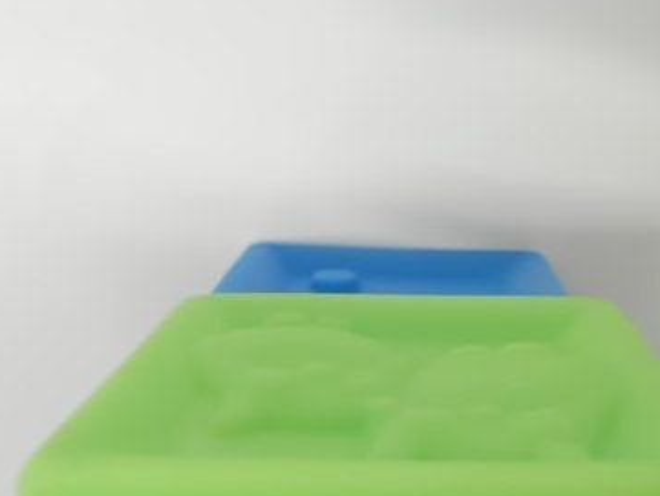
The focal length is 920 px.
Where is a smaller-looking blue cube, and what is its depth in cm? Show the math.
Location: (271, 266)
Edges: (231, 267), (555, 272)
Size in the image = √((555 − 231)² + (272 − 267)²) = 324 px
Real size ≈ 5.4 cm
Distance = focal length × real size ÷ size in the image = 920 × 5.4 ÷ 324 = 15.3 cm
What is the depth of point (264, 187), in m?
0.16
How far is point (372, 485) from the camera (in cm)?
6.8
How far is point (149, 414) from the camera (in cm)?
7.9
